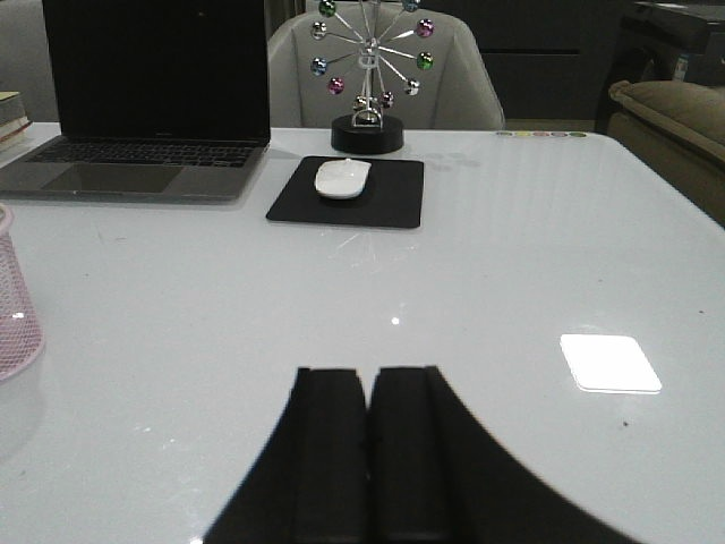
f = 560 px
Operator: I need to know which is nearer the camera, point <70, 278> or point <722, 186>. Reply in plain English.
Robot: Out of point <70, 278> and point <722, 186>, closest to the camera is point <70, 278>.
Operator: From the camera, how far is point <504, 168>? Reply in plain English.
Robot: From where the picture was taken, point <504, 168> is about 730mm away.
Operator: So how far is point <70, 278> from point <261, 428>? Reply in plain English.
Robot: Measured point to point, point <70, 278> and point <261, 428> are 254mm apart.
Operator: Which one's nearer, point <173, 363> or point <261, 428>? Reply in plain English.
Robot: Between point <261, 428> and point <173, 363>, the nearer to the camera turns out to be point <261, 428>.
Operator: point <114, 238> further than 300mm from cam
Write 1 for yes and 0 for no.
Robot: 1
